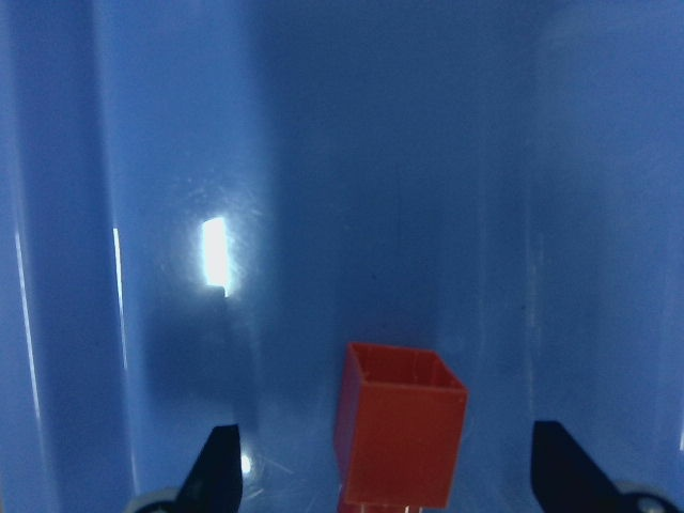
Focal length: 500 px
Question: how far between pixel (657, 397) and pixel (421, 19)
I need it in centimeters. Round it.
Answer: 16 centimeters

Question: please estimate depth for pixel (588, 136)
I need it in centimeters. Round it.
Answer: 17 centimeters

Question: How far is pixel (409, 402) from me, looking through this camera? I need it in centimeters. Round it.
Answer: 14 centimeters

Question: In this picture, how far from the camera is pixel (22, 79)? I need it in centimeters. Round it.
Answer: 12 centimeters

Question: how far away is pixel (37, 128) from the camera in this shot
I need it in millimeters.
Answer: 127 millimeters

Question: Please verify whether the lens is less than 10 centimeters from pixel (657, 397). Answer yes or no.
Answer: No

